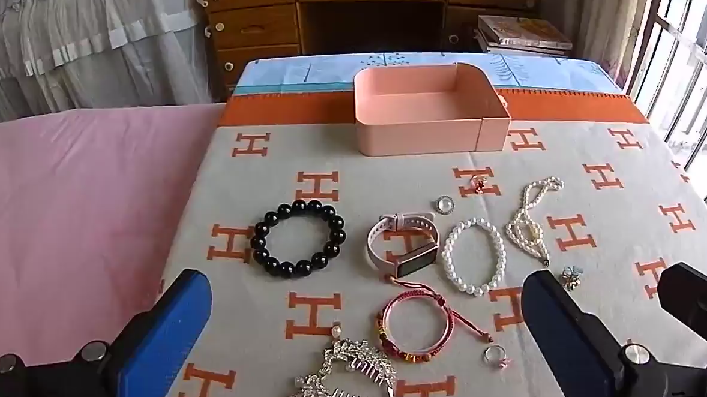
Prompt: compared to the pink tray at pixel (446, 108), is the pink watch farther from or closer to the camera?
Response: Closer

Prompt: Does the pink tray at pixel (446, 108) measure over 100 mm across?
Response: Yes

